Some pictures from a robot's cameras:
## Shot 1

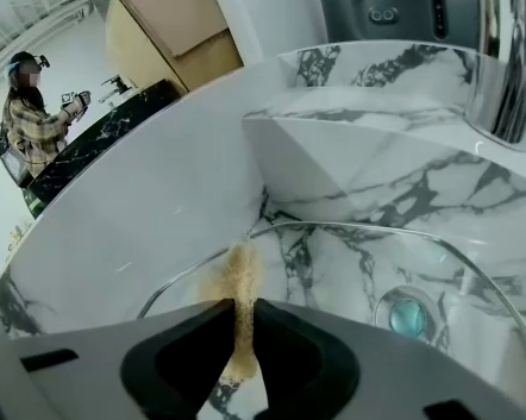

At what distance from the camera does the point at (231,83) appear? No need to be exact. 6 inches
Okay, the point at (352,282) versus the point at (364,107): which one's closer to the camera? the point at (364,107)
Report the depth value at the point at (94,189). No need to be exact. 4 inches
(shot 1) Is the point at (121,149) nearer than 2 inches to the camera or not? no
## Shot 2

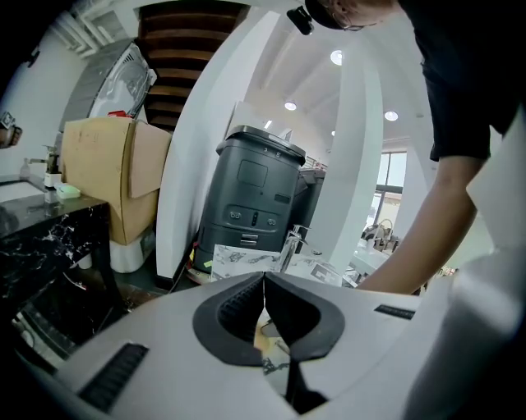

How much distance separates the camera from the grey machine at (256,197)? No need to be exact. 27 inches
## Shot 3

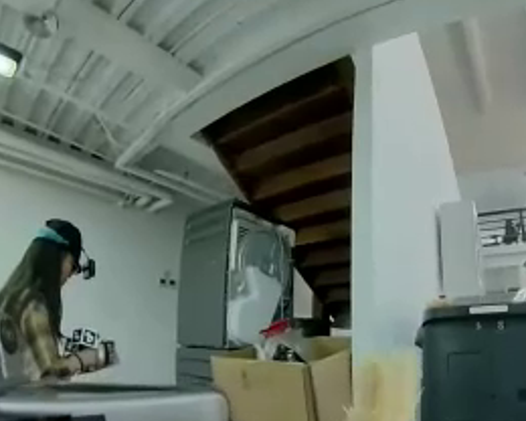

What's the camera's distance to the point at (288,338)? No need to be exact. 52 inches
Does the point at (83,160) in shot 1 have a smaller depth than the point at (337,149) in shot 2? yes
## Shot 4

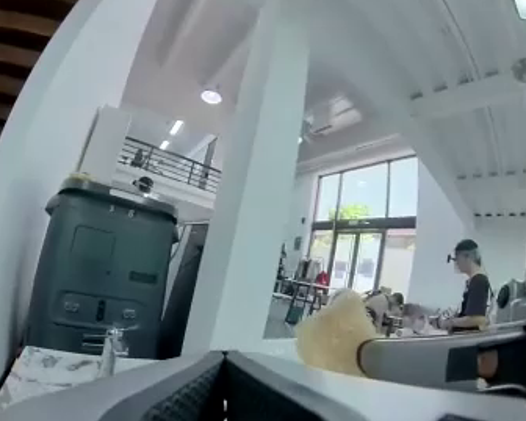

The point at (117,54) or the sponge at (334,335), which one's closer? the sponge at (334,335)
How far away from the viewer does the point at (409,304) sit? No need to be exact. 175 inches
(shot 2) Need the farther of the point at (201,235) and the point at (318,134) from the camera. the point at (318,134)
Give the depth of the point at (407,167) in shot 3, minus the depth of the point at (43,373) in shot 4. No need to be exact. 51 inches
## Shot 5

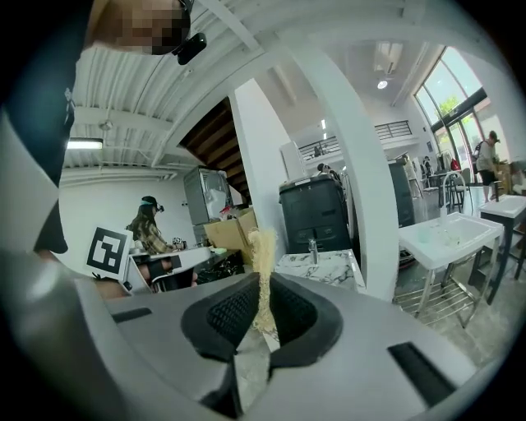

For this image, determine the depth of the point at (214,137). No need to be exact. 75 inches
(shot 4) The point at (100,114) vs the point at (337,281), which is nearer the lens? the point at (100,114)
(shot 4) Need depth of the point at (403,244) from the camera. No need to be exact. 210 inches
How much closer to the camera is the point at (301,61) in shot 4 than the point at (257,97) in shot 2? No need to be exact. 97 inches
